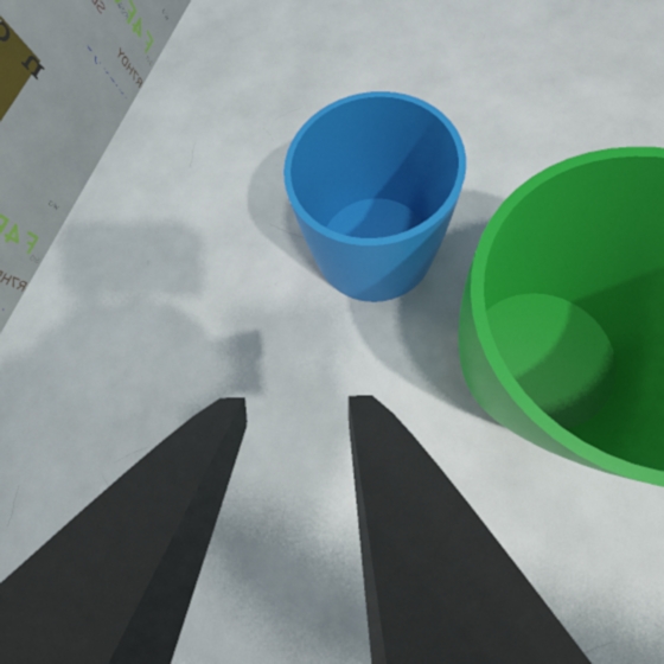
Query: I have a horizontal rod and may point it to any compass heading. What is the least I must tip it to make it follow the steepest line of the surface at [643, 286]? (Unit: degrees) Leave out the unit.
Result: 79
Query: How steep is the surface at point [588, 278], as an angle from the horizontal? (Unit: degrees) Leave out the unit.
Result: 78
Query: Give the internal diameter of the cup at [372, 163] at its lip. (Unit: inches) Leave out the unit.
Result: 3
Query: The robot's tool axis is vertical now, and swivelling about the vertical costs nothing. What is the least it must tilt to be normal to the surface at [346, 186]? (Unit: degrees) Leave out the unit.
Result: 86
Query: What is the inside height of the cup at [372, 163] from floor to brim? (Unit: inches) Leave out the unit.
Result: 3
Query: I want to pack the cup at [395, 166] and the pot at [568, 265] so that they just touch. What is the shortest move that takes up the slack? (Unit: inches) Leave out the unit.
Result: 1
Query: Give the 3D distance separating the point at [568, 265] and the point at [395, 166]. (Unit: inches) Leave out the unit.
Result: 5
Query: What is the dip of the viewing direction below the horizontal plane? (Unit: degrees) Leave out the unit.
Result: 73
